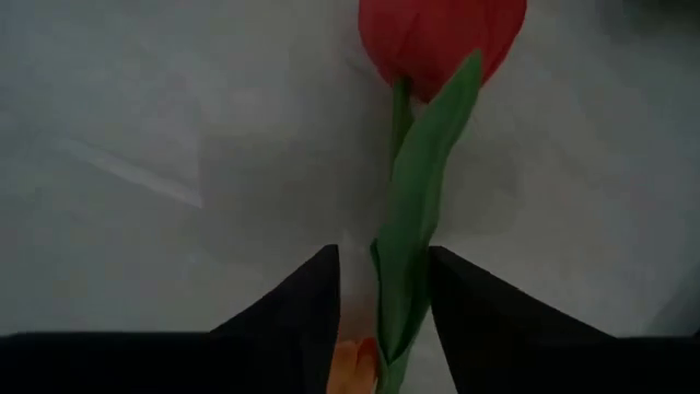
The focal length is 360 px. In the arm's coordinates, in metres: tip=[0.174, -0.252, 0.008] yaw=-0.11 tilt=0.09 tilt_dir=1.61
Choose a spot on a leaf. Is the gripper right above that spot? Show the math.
Leaf: at (399, 246)
Spot straight below the gripper: (387, 258)
Offset right in the picture ≈ 0.002 m
Offset up in the picture ≈ 0.009 m
Picture right, in the arm's axes = (cos(yaw), sin(yaw)) = (cos(-0.11), sin(-0.11)) = (0.994, -0.110)
Picture up, in the arm's axes = (-sin(yaw), cos(yaw)) = (0.110, 0.994)
Move = offset right × picture right + offset up × picture up = 0.002 × (0.994, -0.110) + 0.009 × (0.110, 0.994) = (0.003, 0.009) m
Goal = tip + move = (0.174, -0.252) + (0.003, 0.009) = (0.177, -0.243) m
Distance to move = √(0.003² + 0.009²) = 0.009 m
Lined up (within 0.02 m)? 0.009 < 0.02, so yes
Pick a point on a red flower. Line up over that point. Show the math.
Red flower: at (421, 34)
Spot straight below the gripper: (387, 258)
Offset right in the picture ≈ 0.005 m
Offset up in the picture ≈ 0.062 m
Picture right, in the arm's axes = (cos(yaw), sin(yaw)) = (cos(-0.11), sin(-0.11)) = (0.994, -0.110)
Picture up, in the arm's axes = (-sin(yaw), cos(yaw)) = (0.110, 0.994)
Move = offset right × picture right + offset up × picture up = 0.005 × (0.994, -0.110) + 0.062 × (0.110, 0.994) = (0.012, 0.061) m
Goal = tip + move = (0.174, -0.252) + (0.012, 0.061) = (0.186, -0.191) m
Distance to move = √(0.012² + 0.061²) = 0.062 m
Lined up before the move (within 0.02 m)? 0.062 ≥ 0.02, so no
